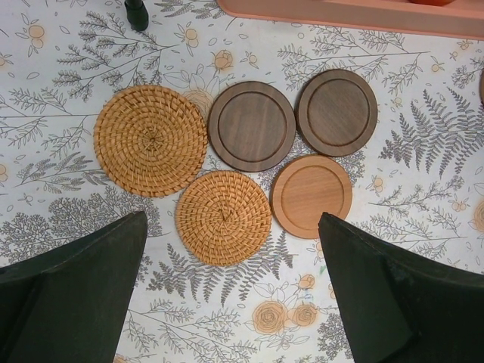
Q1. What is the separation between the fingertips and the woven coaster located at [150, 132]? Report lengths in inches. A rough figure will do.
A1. about 7 in

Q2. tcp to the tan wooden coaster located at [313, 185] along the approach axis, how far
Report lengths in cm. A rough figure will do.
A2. about 12 cm

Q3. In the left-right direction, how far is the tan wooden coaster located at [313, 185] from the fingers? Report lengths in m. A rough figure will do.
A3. right 0.08 m

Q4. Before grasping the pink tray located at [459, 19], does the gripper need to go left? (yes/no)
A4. no

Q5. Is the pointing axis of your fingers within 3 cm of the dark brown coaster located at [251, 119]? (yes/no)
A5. no

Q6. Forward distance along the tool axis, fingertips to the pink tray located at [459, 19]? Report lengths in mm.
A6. about 227 mm

